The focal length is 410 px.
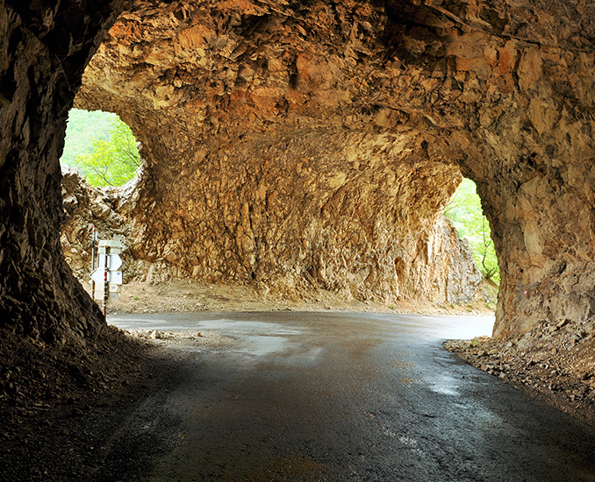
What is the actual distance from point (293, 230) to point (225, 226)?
403 centimetres

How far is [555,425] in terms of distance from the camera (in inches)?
176

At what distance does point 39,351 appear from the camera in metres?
4.91

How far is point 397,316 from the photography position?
20.3 metres

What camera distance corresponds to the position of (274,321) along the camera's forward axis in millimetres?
14906

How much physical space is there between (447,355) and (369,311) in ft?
48.1

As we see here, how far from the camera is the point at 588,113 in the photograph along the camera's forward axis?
7590 mm

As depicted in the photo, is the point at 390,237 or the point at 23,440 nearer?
the point at 23,440

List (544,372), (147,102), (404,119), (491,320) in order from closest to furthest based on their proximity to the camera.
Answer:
(544,372) < (404,119) < (147,102) < (491,320)

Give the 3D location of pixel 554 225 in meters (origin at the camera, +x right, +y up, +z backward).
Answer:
(5.70, 0.34, -9.07)

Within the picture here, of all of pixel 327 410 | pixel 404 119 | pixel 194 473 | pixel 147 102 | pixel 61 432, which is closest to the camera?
pixel 194 473

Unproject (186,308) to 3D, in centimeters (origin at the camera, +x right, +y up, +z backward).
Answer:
(-522, -315, -1920)

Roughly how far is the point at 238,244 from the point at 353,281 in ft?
25.3

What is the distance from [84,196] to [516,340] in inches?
861

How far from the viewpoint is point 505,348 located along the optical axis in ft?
28.3

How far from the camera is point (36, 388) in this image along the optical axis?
4371mm

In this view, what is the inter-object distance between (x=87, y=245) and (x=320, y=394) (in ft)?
66.6

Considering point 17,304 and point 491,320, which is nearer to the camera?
point 17,304

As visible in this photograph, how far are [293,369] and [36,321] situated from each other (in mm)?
3829

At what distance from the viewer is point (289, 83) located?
1529cm

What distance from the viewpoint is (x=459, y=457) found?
3582 mm

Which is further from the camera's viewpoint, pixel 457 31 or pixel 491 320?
pixel 491 320

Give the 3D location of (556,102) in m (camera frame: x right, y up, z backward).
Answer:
(5.20, 2.77, -8.19)
